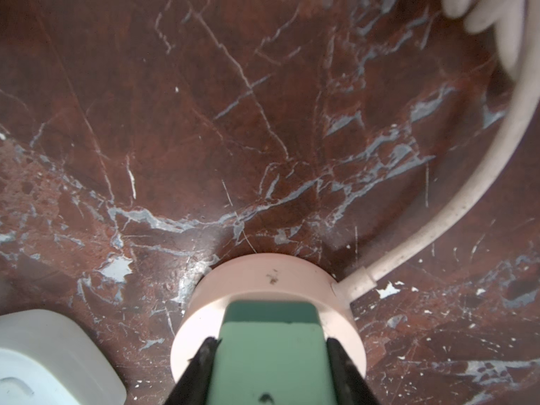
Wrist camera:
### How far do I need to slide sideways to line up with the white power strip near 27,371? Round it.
The horizontal offset in the image from the tool tip to the white power strip near 27,371 is 5 in left.

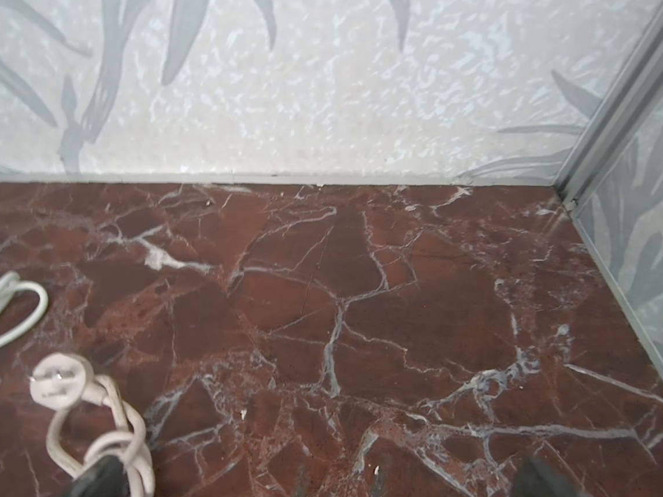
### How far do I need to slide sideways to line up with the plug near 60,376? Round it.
The horizontal offset in the image from the tool tip to the plug near 60,376 is 7 in left.

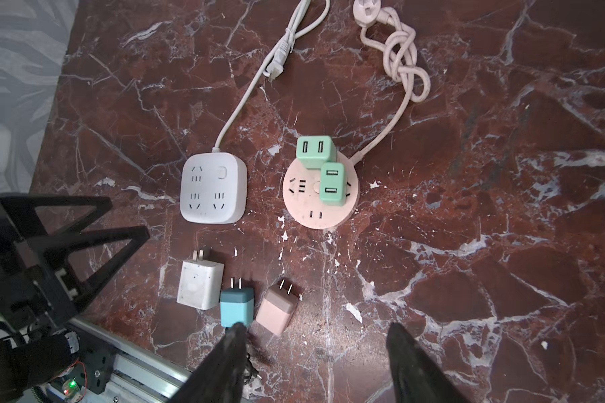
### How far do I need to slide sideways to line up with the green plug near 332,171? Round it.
The horizontal offset in the image from the tool tip to the green plug near 332,171 is 1 in right.

